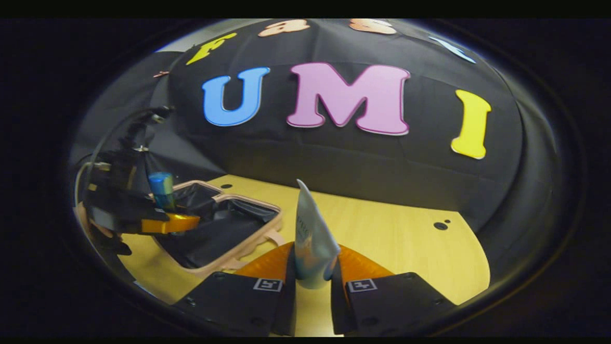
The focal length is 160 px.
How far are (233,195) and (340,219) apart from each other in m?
0.33

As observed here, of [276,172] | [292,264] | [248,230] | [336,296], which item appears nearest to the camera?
[336,296]

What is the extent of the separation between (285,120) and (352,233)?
0.45 m

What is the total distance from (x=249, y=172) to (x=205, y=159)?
0.948 feet

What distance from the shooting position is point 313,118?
47.0cm

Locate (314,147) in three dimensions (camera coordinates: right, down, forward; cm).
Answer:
(3.0, -9.3, 52.2)

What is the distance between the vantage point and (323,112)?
0.45 metres

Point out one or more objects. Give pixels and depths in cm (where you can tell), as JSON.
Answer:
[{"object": "table", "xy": [394, 240], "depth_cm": 34.1}, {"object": "case", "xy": [223, 235], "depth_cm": 30.4}, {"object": "pale tube", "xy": [311, 240]}]

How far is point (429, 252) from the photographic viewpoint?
0.27 meters

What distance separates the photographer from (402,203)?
0.51 metres

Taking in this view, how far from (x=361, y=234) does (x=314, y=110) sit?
0.43 meters

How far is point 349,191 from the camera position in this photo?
0.57 m

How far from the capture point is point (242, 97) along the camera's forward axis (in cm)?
48.5

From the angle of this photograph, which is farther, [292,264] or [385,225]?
[385,225]

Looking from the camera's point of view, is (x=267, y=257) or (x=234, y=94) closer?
(x=267, y=257)

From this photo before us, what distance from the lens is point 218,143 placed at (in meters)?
0.64

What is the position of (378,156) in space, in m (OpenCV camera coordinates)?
(0.229, -0.060, 0.460)

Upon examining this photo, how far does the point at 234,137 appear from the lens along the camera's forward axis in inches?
23.53
